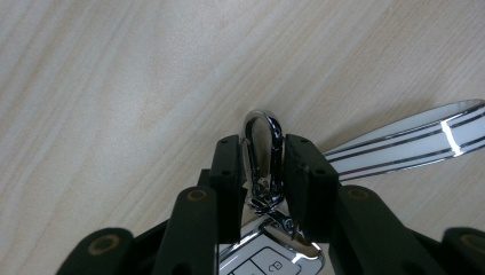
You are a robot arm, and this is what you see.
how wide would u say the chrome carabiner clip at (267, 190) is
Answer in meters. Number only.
0.012

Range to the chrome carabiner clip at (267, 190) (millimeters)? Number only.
95

